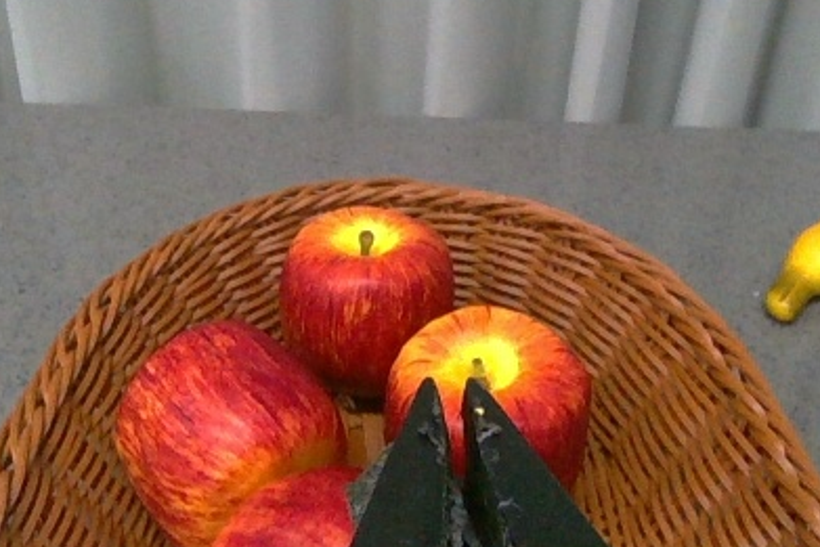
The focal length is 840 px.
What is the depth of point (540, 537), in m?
0.071
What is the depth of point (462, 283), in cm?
37.3
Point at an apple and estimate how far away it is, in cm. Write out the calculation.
Pixel: (221, 413)
Endpoints: (132, 482), (304, 367)
Span in the image = sqrt((304 - 132)^2 + (482 - 367)^2) = 207 px
Actual span: about 6.2 cm
Distance = focal length * actual span / span in the image = 840 * 6.2 / 207 = 25.2 cm
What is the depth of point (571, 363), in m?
0.267
